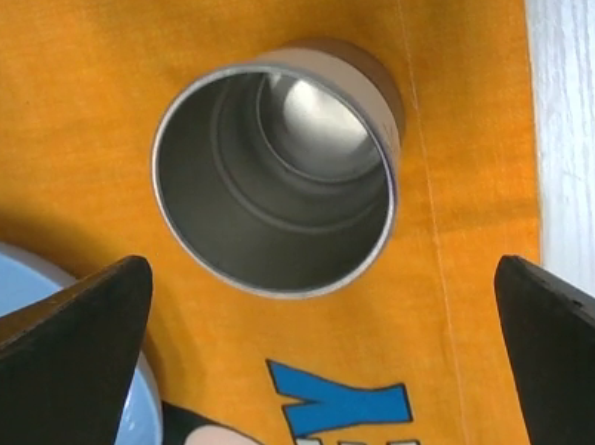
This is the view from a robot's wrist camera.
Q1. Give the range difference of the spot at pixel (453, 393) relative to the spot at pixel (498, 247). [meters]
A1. About 0.044 meters.

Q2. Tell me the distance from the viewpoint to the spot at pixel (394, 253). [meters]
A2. Somewhere near 0.267 meters.

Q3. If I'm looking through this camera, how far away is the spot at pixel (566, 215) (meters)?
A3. 0.241 meters.

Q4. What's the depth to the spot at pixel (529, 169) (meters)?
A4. Estimated at 0.235 meters.

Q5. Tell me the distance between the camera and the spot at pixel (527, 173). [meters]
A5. Close to 0.236 meters.

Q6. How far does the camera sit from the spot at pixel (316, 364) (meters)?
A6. That's 0.310 meters.

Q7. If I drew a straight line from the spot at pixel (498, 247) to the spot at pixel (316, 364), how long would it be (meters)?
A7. 0.116 meters or so.

